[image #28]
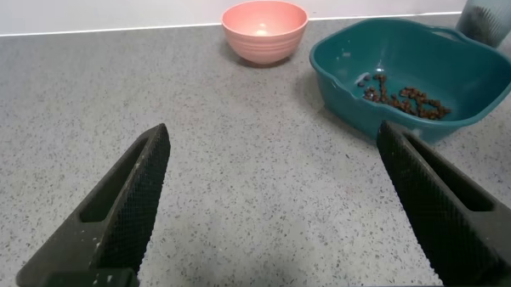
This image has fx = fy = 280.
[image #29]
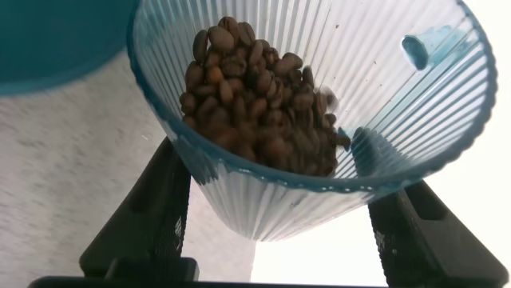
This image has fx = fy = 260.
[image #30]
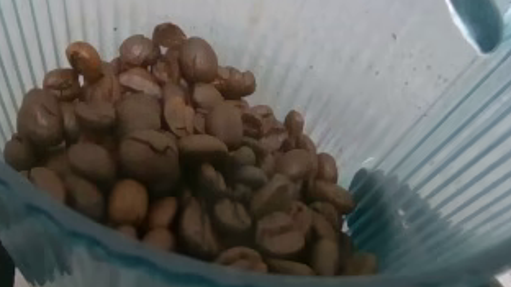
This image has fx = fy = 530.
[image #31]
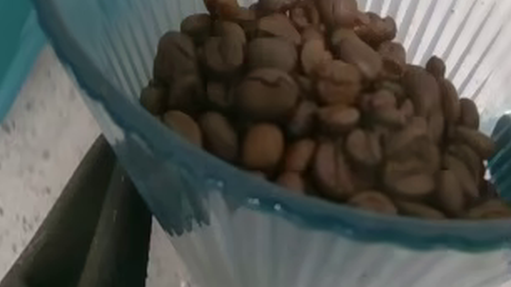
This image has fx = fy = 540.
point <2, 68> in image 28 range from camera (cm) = 50.3
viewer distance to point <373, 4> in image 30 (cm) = 13.1
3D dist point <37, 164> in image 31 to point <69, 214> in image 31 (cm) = 16.7
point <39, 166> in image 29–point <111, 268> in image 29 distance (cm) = 17.3
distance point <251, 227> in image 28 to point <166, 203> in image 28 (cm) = 9.7
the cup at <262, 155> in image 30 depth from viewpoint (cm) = 11.8
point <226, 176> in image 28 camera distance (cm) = 32.4
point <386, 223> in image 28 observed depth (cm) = 28.0
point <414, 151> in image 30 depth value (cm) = 12.4
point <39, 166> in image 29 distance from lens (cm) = 18.5
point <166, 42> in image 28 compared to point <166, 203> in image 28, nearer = point <166, 203> in image 28
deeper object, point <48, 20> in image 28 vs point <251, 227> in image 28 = point <48, 20> in image 28
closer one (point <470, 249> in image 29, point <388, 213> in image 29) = point <470, 249> in image 29
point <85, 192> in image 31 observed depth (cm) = 9.4
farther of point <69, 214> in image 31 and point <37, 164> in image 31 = point <37, 164> in image 31
